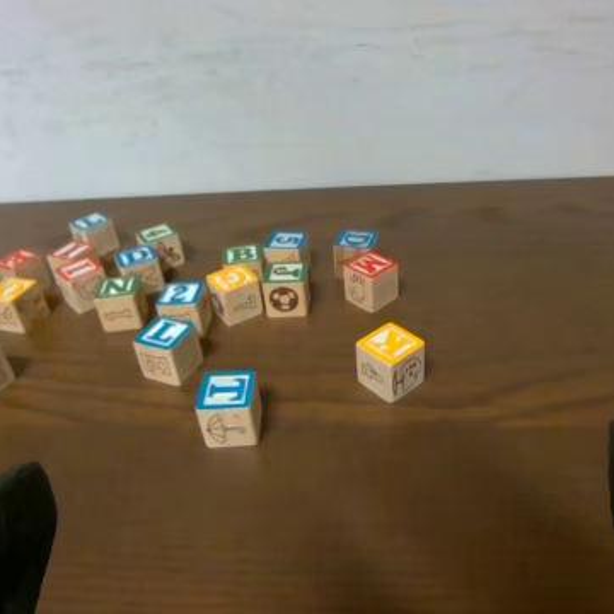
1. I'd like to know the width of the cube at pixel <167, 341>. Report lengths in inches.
Around 1.6 in.
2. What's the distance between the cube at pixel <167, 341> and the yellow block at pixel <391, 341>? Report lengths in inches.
Around 5.5 in.
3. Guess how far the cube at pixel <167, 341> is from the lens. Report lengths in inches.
Around 13.6 in.
